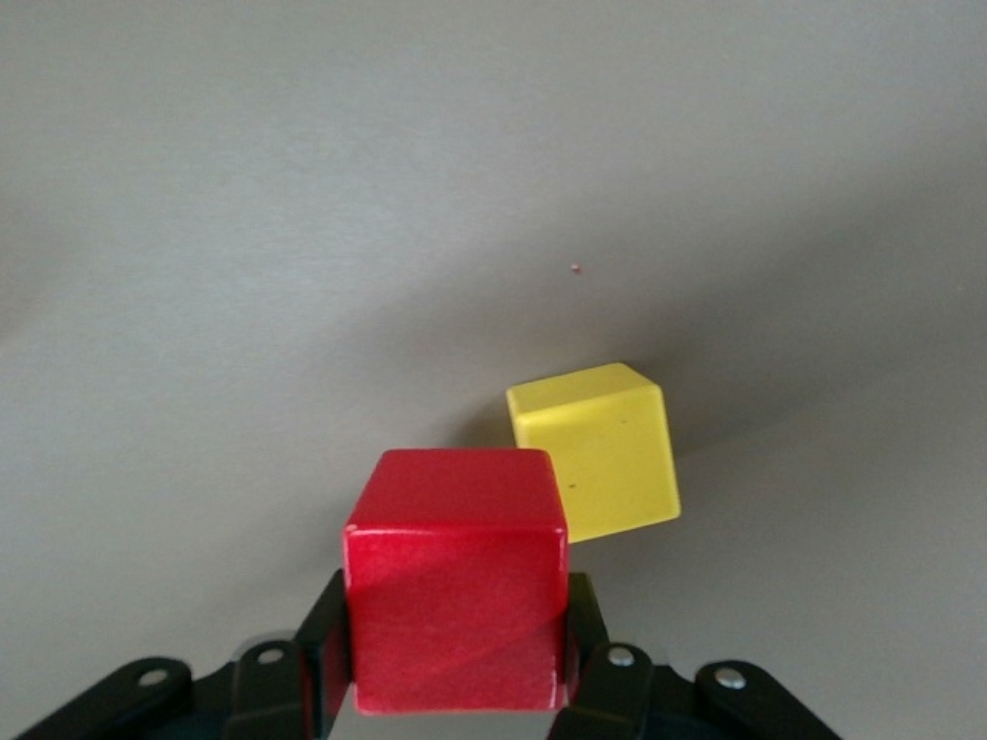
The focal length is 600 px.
Prompt: check: width of the red block < 0.08 m? True or false?
Response: true

Prompt: what depth is the yellow cube at
(in metres)
Response: 0.211

